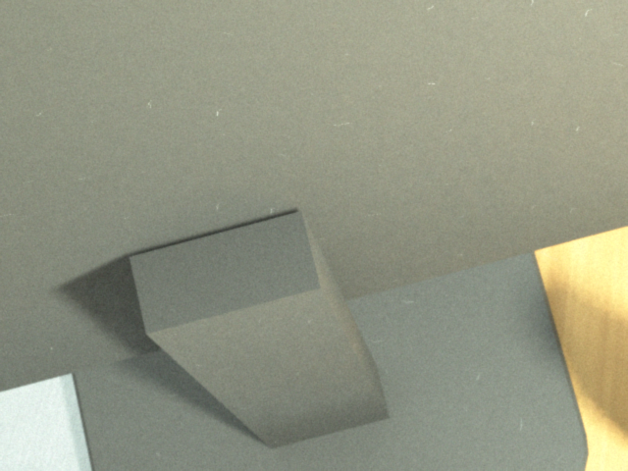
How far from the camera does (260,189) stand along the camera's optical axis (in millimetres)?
523

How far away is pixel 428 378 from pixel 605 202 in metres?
0.193

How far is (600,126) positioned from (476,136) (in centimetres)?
4.4

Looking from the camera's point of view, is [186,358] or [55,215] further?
[186,358]

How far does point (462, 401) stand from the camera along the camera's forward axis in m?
0.799

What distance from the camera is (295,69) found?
43.7 centimetres

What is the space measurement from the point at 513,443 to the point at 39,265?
314 mm

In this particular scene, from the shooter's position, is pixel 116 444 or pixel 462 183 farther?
pixel 116 444

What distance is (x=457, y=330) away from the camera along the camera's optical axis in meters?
0.807

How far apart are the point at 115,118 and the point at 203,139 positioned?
0.036 metres

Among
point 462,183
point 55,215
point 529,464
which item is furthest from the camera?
point 529,464

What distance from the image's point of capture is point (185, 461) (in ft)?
2.649

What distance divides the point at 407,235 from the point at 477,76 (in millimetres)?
144

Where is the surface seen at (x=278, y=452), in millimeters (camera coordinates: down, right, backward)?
(98, -16, -803)

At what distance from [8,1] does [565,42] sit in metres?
0.164

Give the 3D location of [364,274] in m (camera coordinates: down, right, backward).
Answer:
(0.014, 0.018, -0.649)

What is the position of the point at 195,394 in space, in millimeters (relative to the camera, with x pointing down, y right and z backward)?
(73, -54, -814)

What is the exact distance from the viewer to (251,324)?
56.5cm

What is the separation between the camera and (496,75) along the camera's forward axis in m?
0.476

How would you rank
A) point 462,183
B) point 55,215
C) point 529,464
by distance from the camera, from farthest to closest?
point 529,464
point 462,183
point 55,215

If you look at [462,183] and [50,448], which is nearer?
[462,183]

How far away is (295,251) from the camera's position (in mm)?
545

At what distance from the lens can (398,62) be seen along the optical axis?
1.474 ft
